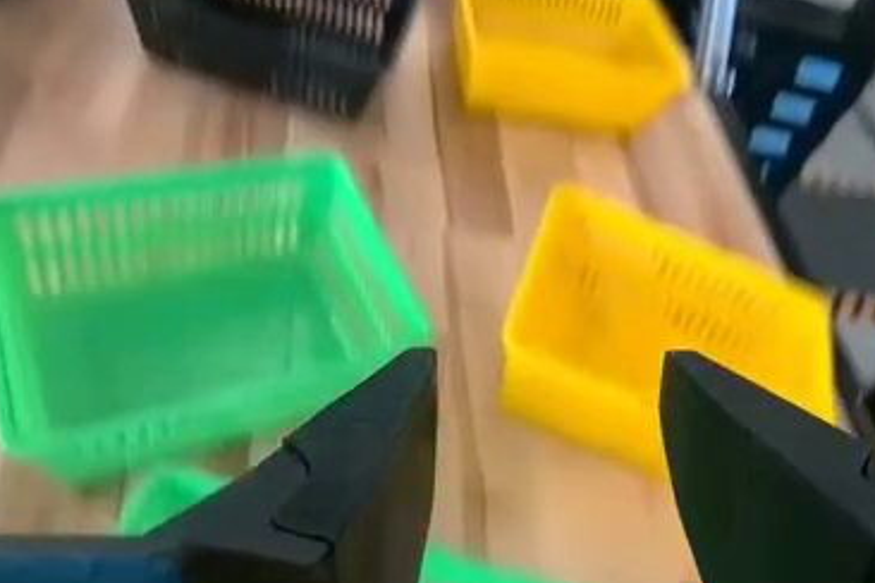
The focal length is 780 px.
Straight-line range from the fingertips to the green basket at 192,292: 285 millimetres.
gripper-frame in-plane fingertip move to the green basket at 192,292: 148 millimetres left, then 82 millimetres down.
